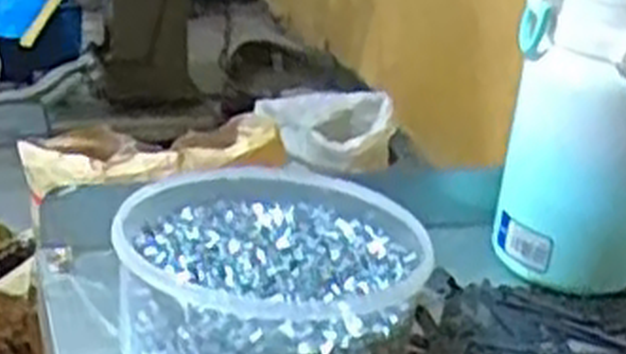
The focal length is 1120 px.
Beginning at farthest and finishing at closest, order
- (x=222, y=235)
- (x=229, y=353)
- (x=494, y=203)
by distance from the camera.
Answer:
1. (x=494, y=203)
2. (x=222, y=235)
3. (x=229, y=353)

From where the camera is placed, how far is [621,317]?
2.055 feet

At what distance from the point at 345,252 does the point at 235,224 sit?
61 millimetres

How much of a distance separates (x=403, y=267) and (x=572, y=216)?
14.4 centimetres

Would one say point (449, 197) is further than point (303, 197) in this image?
Yes

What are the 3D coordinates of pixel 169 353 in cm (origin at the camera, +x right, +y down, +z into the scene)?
(-6.4, 7.8, 49.6)

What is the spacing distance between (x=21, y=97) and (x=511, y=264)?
7.833 ft

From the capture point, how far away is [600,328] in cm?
61.4

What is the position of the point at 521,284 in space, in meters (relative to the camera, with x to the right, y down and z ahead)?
(0.120, 0.062, 0.650)

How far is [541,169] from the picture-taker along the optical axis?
2.098 ft

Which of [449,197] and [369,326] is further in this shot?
[449,197]

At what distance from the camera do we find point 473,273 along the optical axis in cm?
66.7

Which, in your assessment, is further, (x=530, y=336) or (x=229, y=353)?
(x=530, y=336)

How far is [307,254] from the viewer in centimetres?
54.2

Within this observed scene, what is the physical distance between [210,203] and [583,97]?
210mm

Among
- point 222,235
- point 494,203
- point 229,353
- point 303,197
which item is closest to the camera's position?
point 229,353

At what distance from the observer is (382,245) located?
1.850 feet

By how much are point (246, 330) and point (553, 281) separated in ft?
0.758

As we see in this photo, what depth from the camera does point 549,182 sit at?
2.102ft

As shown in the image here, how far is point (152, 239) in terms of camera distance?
1.780 ft

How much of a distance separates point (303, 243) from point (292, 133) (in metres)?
1.892

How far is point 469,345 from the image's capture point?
1.891 feet

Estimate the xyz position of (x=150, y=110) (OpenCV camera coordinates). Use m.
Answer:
(-0.430, -0.175, 2.959)
